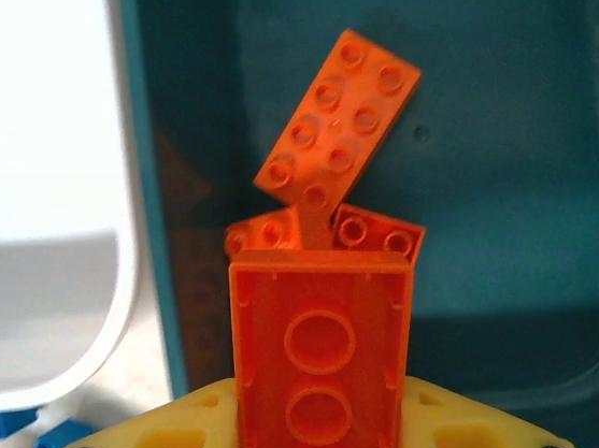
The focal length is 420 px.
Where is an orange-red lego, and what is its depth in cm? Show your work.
Position in the image: (359, 230)
Opposite edges: (334, 224), (421, 245)
Size in pixels = √((421 - 334)² + (245 - 224)²) = 89 px
Physical size ≈ 3.1 cm
Distance from the camera = focal length × physical size / size in pixels = 420 × 3.1 / 89 = 14.6 cm
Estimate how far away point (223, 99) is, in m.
0.162
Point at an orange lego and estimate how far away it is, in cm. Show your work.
Position in the image: (322, 318)
Opposite edges: (236, 372), (403, 372)
Size in pixels = 403 - 236 = 167 px
Physical size ≈ 3.0 cm
Distance from the camera = focal length × physical size / size in pixels = 420 × 3.0 / 167 = 7.5 cm
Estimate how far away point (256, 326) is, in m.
0.078
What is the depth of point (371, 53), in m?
0.147
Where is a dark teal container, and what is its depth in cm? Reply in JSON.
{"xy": [517, 153], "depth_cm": 15.9}
